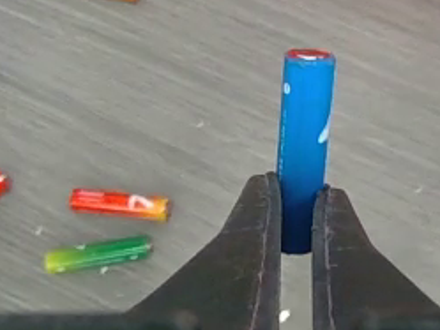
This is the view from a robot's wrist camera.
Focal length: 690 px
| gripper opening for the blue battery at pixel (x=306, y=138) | 0.4 inches |
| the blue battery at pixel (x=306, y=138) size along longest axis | 1.7 inches |
